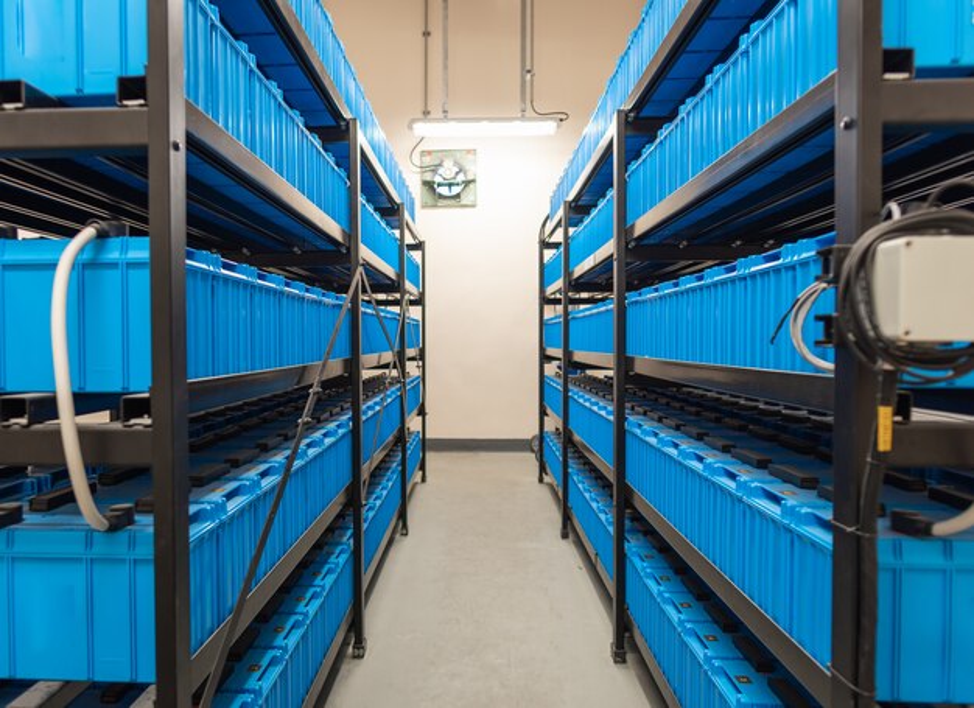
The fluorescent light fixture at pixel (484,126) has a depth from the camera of four hundred thirty-eight centimetres.
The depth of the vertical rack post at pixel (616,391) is two hundred twenty-five centimetres.
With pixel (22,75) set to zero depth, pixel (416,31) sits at four hundred twenty-one centimetres.
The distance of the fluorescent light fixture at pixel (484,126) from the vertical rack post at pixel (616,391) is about two hundred eighty-three centimetres.
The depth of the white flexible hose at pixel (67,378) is one hundred three centimetres.
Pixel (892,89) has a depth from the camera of one hundred one centimetres.
